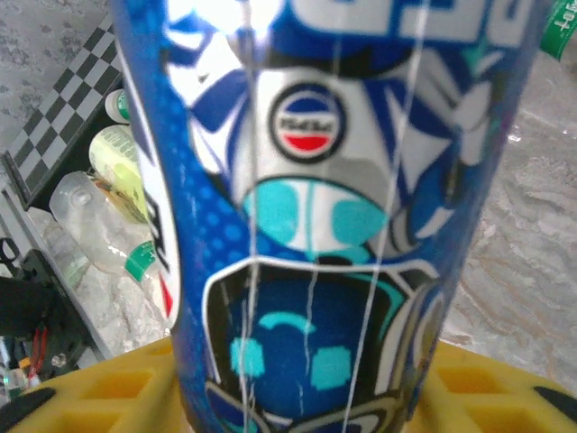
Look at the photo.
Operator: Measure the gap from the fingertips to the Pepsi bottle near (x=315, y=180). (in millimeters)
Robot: Something like 63mm.
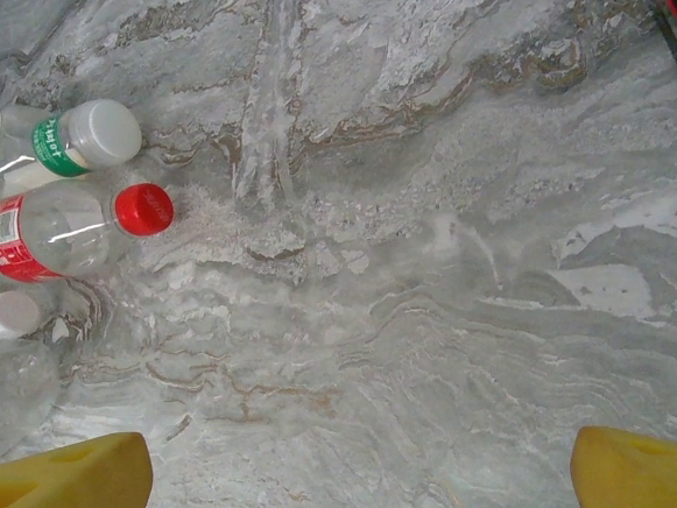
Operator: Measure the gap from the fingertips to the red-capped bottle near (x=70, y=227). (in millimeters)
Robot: Something like 255mm.
